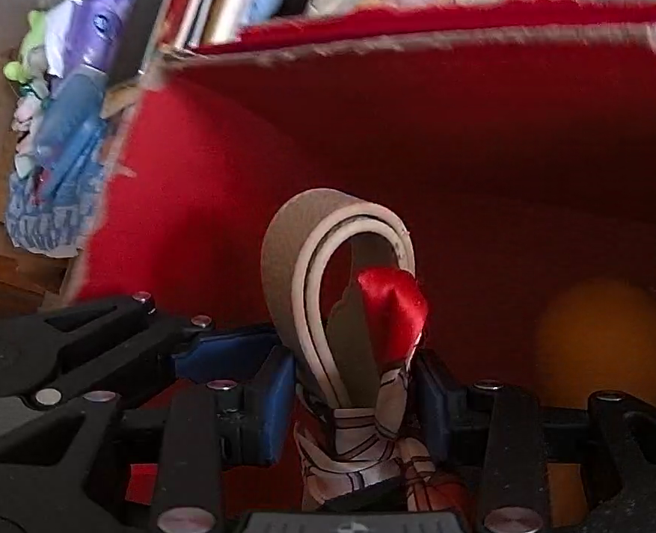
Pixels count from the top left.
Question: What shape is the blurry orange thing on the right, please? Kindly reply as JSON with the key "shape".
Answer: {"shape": "round"}

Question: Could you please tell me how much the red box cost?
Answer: Can't tell from the photo.

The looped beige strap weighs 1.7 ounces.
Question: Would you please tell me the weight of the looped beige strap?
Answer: 1.7 ounces

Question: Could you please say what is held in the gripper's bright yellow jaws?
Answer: The gripper's jaws are black and blue, not yellow, and they hold a looped beige strap with patterned fabric around it.

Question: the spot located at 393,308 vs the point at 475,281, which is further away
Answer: The point at 475,281

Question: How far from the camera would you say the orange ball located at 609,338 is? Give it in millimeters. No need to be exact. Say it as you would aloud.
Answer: One hundred fifty millimetres

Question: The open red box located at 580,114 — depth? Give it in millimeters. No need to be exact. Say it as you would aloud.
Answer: One hundred thirty-nine millimetres

